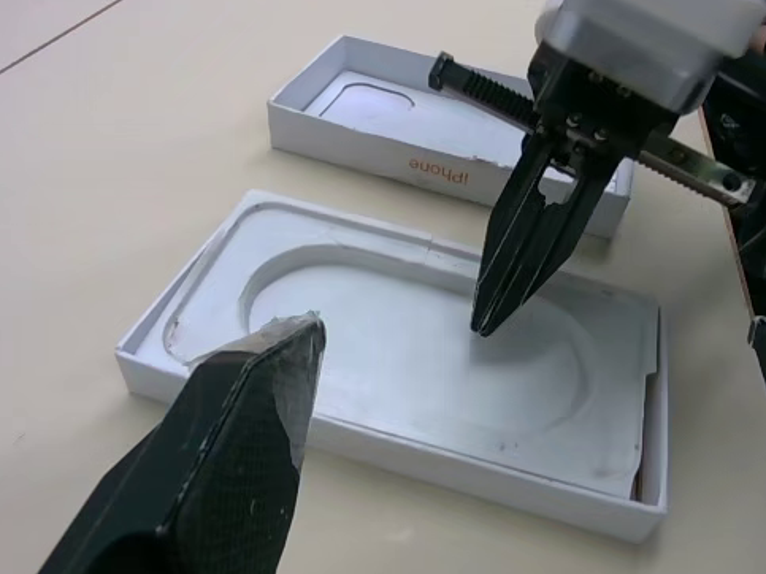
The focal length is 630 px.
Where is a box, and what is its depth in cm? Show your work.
Location: (541, 420)
Endpoints: (173, 282), (667, 428)
Span in pixels = √((667 − 173)² + (428 − 282)²) = 515 px
True span ≈ 18.5 cm
Distance from the camera = focal length × true span / span in pixels = 630 × 18.5 / 515 = 22.6 cm
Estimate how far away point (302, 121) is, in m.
0.321
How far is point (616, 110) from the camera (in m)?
0.208
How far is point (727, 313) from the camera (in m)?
0.288
